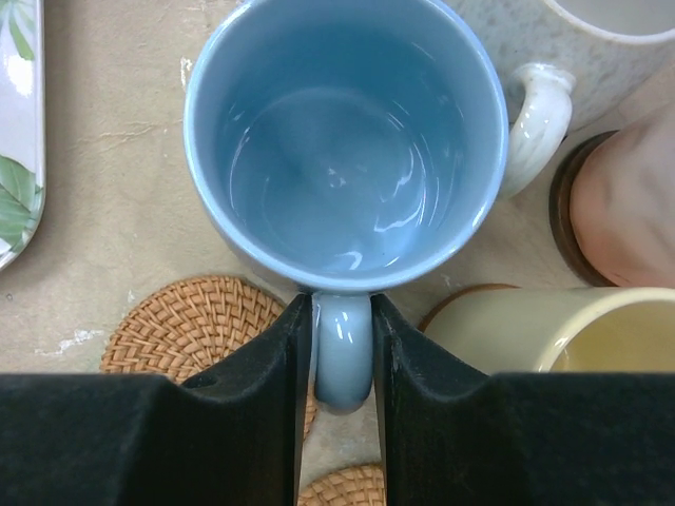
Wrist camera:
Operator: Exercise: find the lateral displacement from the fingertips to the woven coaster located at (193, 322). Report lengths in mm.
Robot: Roughly 68 millimeters to the left for the woven coaster located at (193, 322).
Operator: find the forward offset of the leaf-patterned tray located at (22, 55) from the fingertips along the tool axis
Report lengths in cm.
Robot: Around 11.0 centimeters to go.
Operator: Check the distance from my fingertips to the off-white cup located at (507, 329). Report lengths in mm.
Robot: approx 56 millimeters
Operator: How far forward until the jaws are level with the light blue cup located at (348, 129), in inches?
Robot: Approx. 3.0 inches.
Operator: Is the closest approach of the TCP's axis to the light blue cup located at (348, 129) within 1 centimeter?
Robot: No
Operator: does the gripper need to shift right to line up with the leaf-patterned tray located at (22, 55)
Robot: No
